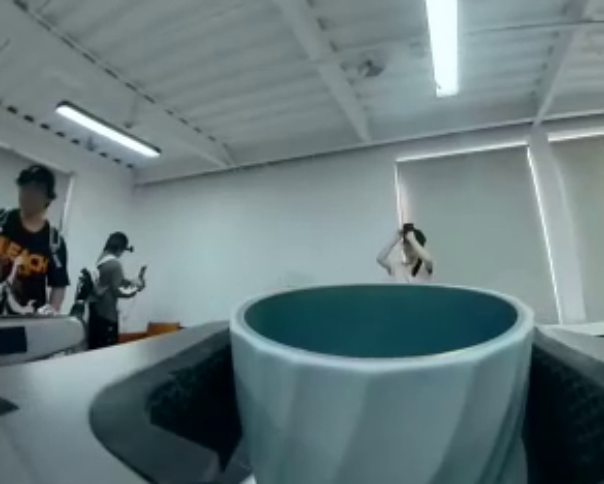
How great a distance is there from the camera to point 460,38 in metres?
2.132

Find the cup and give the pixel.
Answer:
(379, 468)

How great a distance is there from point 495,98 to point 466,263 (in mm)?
2124

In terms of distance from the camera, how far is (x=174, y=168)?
5274mm

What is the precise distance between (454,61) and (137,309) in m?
5.964

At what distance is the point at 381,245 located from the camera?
3.966 metres

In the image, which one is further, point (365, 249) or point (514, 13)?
point (365, 249)

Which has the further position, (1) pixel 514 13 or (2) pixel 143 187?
(2) pixel 143 187

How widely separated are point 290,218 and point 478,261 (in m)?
2.598

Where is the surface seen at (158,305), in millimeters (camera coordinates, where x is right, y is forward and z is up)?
(-2395, 5318, -1092)

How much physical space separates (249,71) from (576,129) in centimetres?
417.3

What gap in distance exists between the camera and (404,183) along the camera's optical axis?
4.001m

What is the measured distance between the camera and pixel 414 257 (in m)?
2.908

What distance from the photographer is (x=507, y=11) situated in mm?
1728

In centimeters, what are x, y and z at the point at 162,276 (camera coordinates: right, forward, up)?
(-233.1, 533.8, -61.5)

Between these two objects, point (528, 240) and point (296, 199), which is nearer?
point (528, 240)

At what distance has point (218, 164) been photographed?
15.312 ft

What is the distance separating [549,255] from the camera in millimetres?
3116
